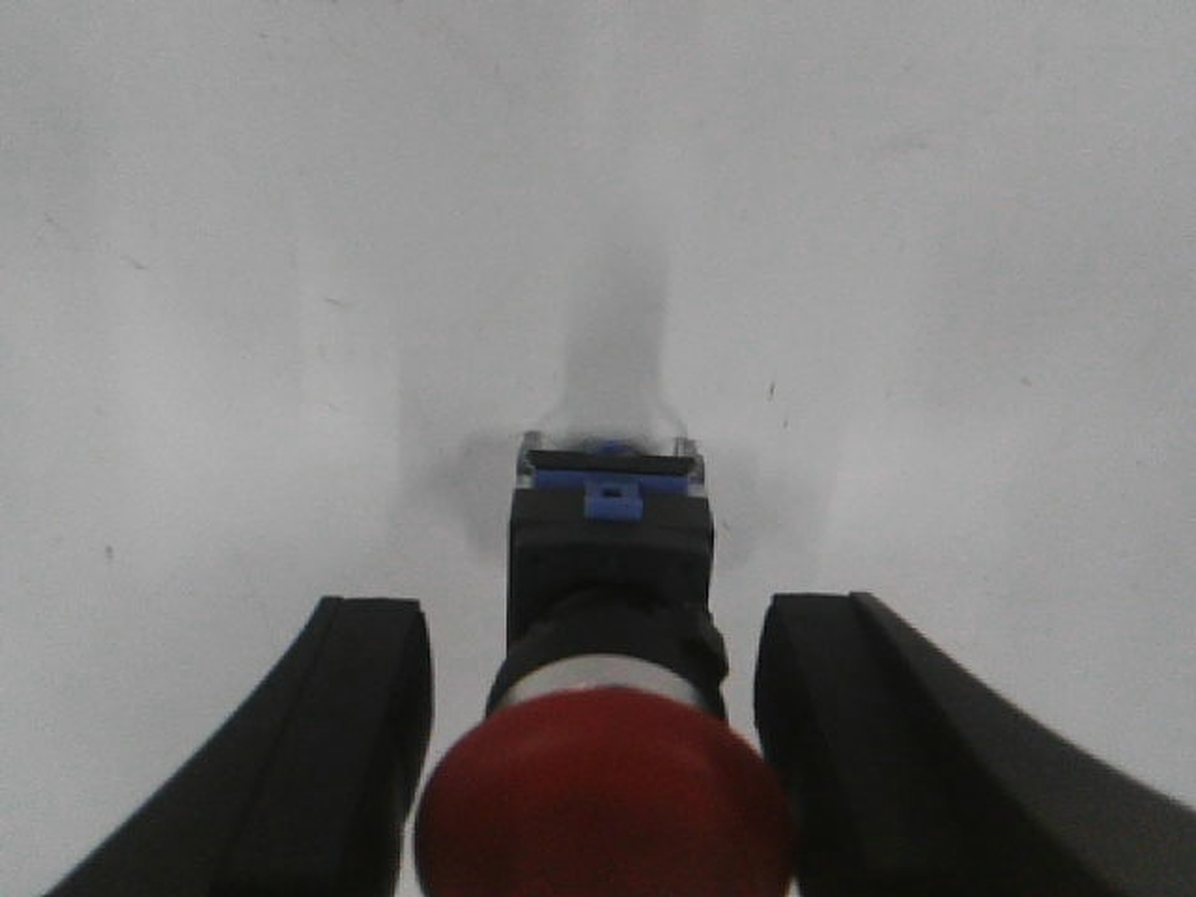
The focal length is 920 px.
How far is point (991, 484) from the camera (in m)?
0.17
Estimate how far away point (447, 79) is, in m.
0.14
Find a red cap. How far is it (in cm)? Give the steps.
Location: (612, 793)
Endpoints: (425, 792), (782, 792)
Span in the image = 782 - 425 = 357 px
Actual span: about 3.5 cm
Depth = focal length * actual span / span in the image = 920 * 3.5 / 357 = 9.0 cm
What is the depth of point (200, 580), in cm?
16.9
